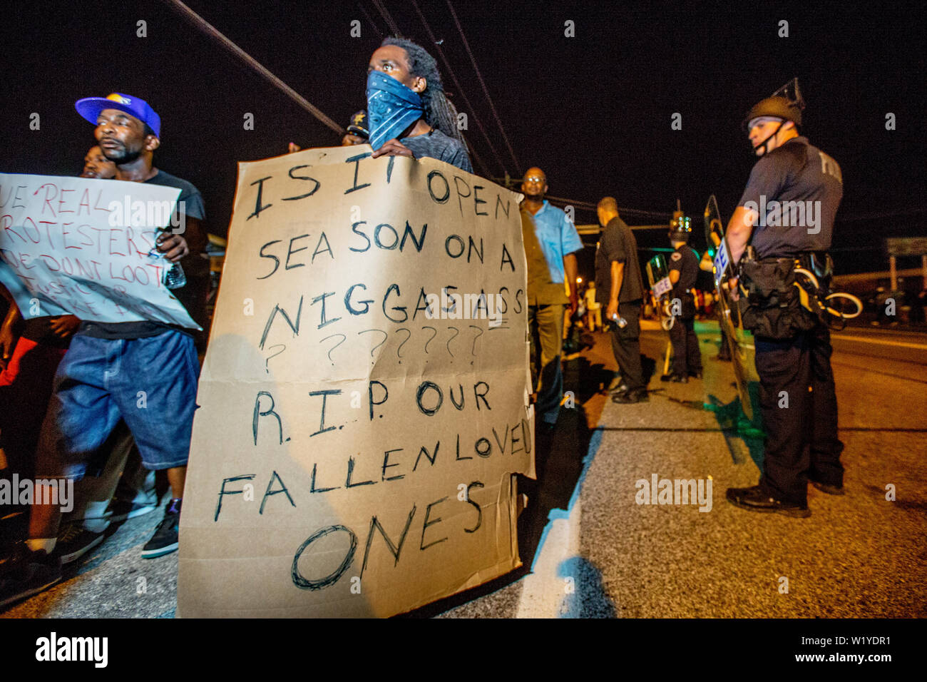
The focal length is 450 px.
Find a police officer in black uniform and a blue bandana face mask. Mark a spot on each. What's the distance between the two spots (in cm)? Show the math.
Police officer in black uniform: pixel (782, 306), depth ≈ 170.4 cm
Blue bandana face mask: pixel (389, 108), depth ≈ 145.1 cm
Gap in the image plane ≈ 157.0 cm
Depth gap = 170.4 - 145.1 = 25.3 cm
Straight-line distance = √(gap in the image plane² + depth gap²) = √(157.0² + 25.3²) = 159.0 cm
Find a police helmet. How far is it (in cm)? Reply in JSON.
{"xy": [775, 110], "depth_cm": 186.6}
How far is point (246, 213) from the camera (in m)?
1.228
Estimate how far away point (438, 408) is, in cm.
123.7
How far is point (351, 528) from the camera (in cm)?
113.0
